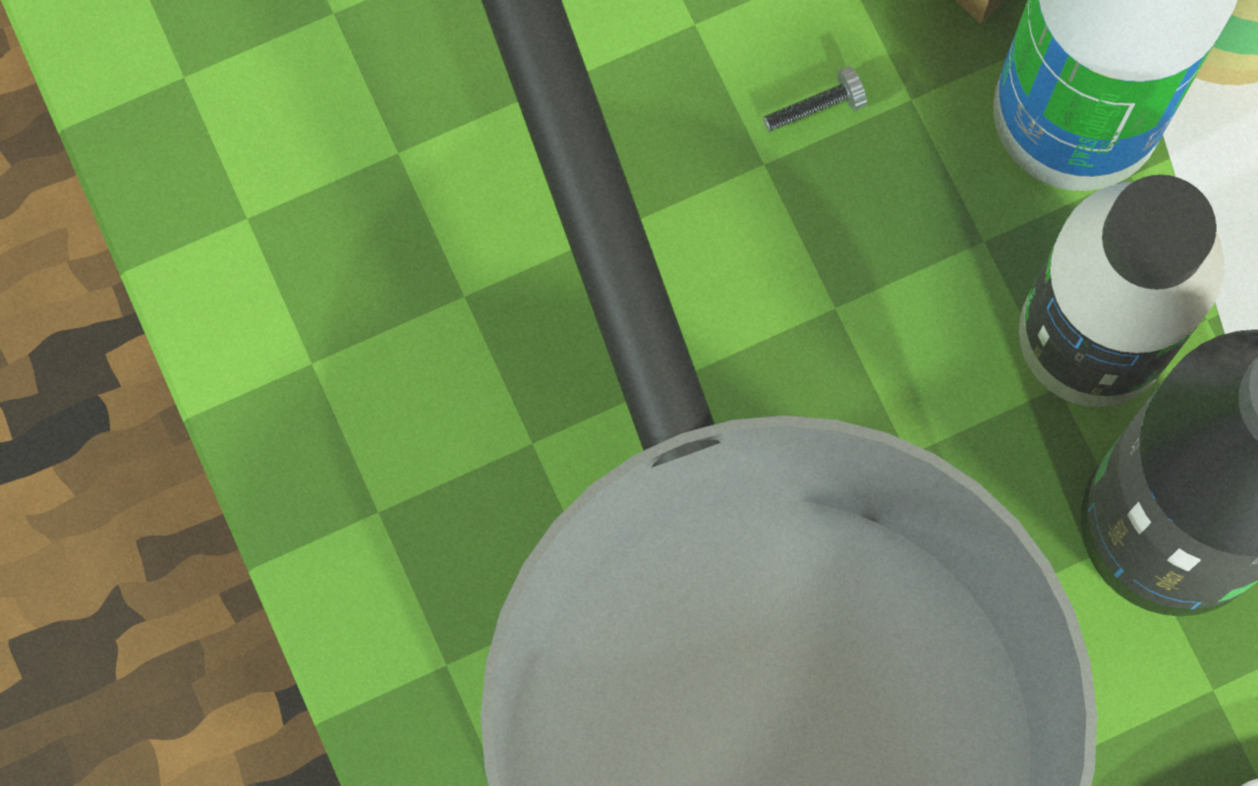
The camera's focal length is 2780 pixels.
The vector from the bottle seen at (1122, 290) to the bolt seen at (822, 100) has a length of 147 mm.
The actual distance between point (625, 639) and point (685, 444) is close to 101 mm.
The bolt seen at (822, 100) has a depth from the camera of 899 mm.
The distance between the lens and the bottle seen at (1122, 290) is 792 mm.
